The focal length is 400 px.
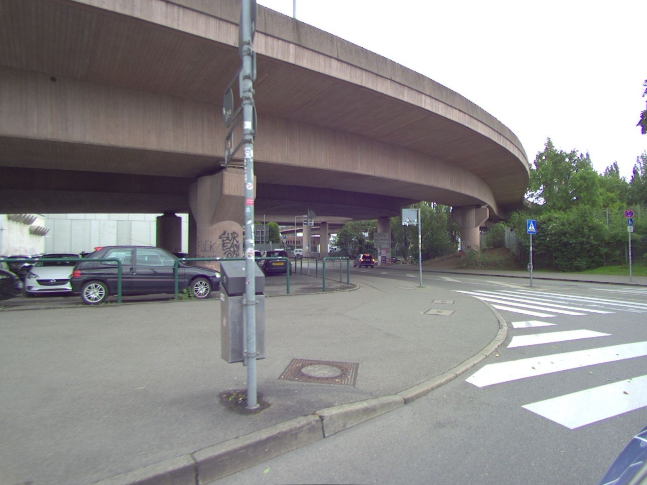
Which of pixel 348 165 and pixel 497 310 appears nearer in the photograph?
pixel 497 310

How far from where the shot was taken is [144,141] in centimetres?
1403

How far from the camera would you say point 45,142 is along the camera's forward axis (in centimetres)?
1266

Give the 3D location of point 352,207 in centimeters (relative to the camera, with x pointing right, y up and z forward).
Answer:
(301, 355, 4243)

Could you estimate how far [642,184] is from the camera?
71.6 meters

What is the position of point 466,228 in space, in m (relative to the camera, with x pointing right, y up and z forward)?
(15.38, 1.41, 43.17)

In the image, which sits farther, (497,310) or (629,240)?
(629,240)

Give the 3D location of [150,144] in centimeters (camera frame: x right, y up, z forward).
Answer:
(-609, 333, 1413)

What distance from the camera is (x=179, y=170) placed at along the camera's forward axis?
1743 cm

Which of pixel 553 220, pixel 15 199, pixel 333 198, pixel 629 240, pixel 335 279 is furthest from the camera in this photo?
pixel 333 198

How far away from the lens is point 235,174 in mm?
16123

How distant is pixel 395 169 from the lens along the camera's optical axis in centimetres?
2324

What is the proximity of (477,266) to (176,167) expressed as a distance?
3013 cm

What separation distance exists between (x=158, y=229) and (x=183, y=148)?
1946cm

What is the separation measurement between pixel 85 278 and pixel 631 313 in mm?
12519

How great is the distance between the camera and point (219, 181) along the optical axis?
16120 mm

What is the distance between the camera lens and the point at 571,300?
39.3 ft

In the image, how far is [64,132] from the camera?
12.7 m

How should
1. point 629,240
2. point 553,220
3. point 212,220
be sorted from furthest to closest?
1. point 553,220
2. point 629,240
3. point 212,220

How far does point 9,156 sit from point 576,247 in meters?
33.3

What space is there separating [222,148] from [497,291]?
453 inches

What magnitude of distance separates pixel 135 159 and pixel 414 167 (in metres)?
16.1
